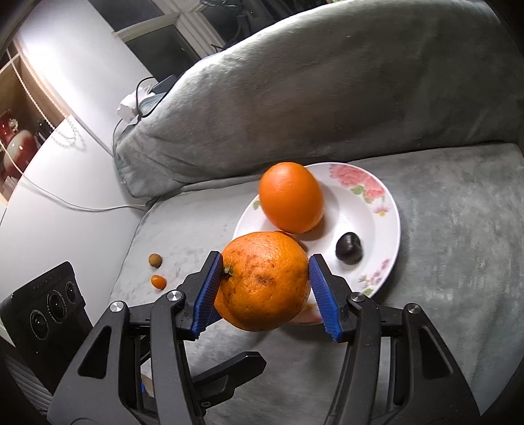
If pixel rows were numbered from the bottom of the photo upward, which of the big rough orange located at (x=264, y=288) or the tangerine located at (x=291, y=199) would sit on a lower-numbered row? The big rough orange
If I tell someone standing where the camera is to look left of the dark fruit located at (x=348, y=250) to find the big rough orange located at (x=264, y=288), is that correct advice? Yes
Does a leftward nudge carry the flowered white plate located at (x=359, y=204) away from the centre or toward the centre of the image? Toward the centre
